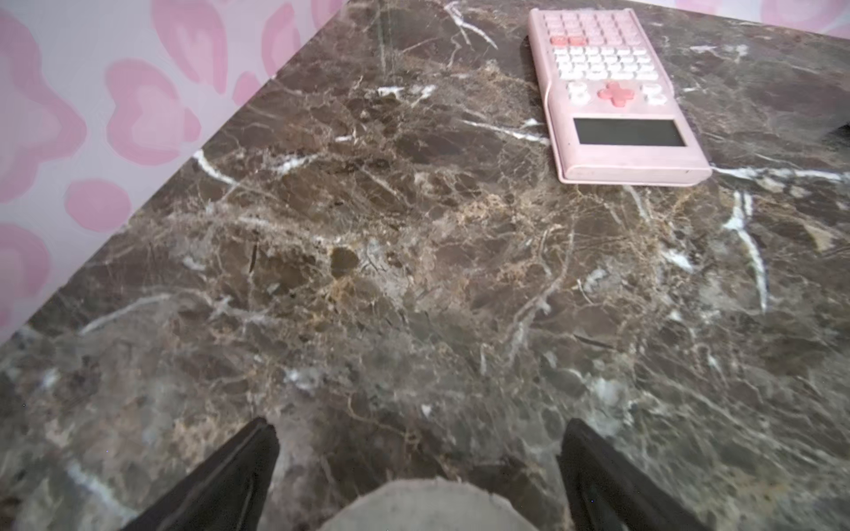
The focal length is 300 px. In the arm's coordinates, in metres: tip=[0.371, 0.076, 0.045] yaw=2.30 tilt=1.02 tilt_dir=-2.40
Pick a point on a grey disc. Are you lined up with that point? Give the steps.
Grey disc: at (427, 505)
Spot straight below the gripper: (419, 438)
Offset right in the image ~ 0.003 m
Offset up in the image ~ -0.020 m
Image right, in the arm's axes = (cos(yaw), sin(yaw)) = (cos(2.30), sin(2.30)) = (-0.666, 0.746)
Image up, in the arm's axes = (-sin(yaw), cos(yaw)) = (-0.746, -0.666)
Move = offset right * image right + offset up * image up = 0.003 * (-0.666, 0.746) + (-0.020) * (-0.746, -0.666) = (0.013, 0.016) m
Target = tip + move = (0.371, 0.076) + (0.013, 0.016) = (0.384, 0.092) m
Length of the move = sqrt(0.013**2 + 0.016**2) = 0.021 m
Lined up (within 0.02 m)? 0.021 >= 0.02, so no
